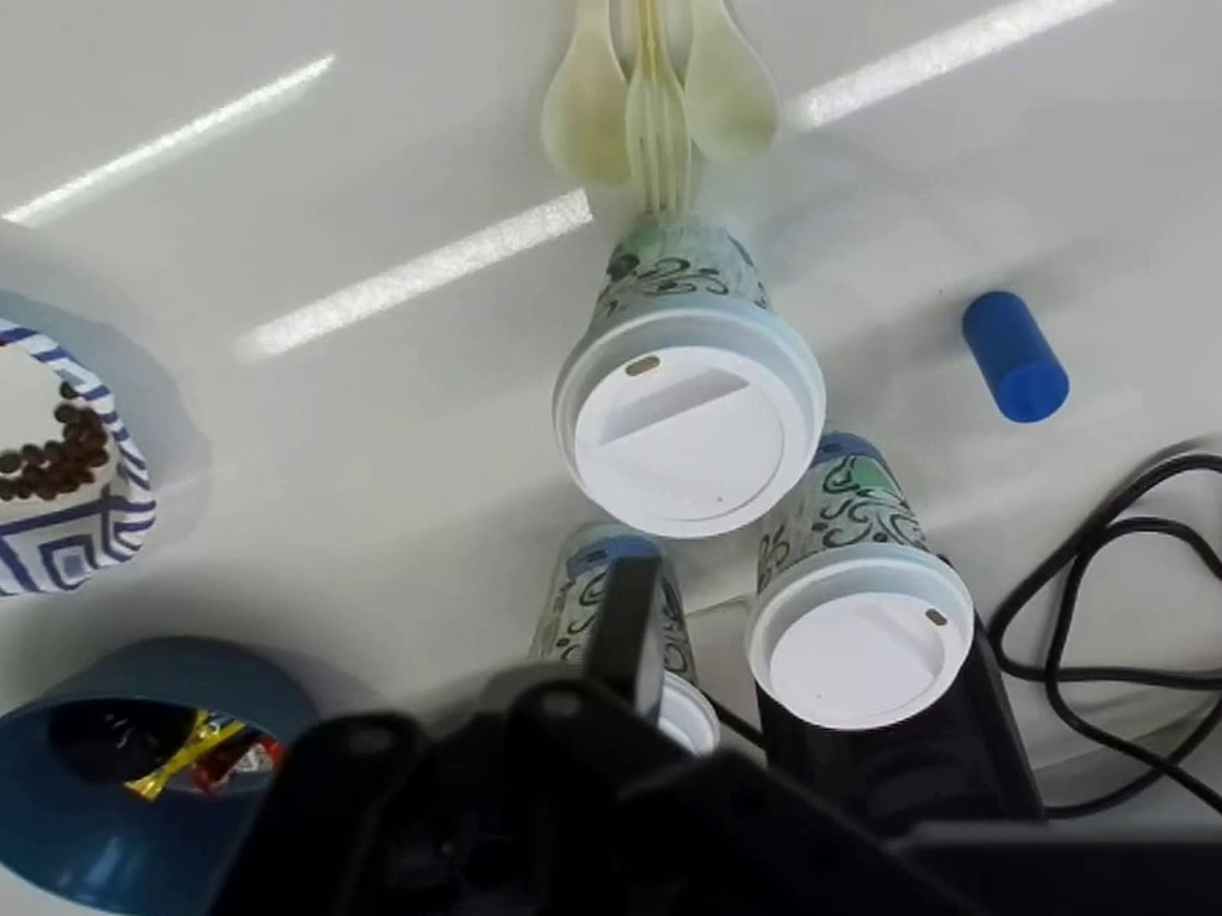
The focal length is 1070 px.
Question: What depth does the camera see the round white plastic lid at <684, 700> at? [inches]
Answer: 17

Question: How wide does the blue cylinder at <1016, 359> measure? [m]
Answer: 0.03

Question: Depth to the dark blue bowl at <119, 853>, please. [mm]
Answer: 577

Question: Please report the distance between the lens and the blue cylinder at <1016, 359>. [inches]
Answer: 17

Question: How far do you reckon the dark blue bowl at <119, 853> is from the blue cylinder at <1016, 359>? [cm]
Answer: 53

